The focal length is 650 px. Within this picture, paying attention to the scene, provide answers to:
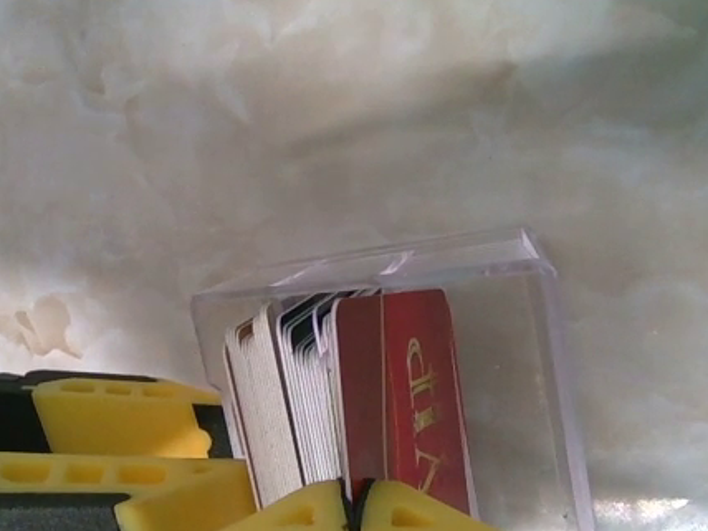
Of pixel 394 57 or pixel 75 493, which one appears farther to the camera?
pixel 394 57

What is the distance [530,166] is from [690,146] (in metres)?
0.04

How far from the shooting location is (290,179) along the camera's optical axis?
20.3 centimetres

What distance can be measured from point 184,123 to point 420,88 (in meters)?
0.09

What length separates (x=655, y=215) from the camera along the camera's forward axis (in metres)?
0.15

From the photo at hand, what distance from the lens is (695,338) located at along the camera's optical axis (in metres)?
0.15

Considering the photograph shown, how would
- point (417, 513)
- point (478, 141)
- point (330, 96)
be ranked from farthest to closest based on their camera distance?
point (330, 96) → point (478, 141) → point (417, 513)

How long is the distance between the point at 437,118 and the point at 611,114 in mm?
44

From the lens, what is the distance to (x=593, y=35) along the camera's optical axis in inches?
5.97

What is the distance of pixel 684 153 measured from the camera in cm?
14.6

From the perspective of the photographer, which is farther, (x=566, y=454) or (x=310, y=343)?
(x=566, y=454)

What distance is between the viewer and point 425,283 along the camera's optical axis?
18.5cm

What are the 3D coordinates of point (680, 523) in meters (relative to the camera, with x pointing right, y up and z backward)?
(0.081, -0.064, -0.158)

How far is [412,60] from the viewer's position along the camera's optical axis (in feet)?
0.58

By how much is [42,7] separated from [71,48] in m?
0.02

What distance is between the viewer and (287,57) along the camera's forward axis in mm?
196

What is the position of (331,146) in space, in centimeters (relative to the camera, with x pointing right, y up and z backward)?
(-0.7, 3.5, -19.3)

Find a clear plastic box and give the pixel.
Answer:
[551,366]

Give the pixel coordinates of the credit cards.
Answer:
(394, 381)
